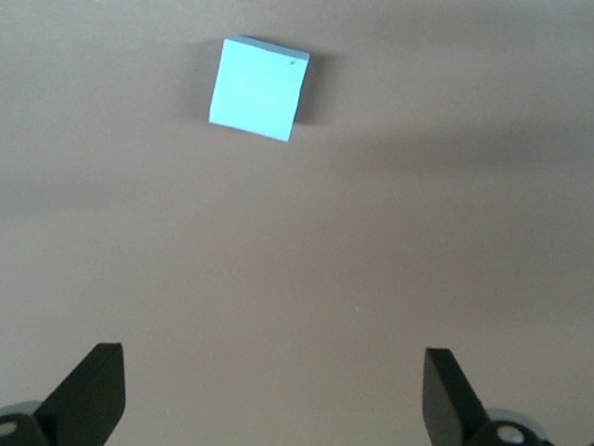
To grasp the blue block at pixel (259,74), the jaws have to slide left.
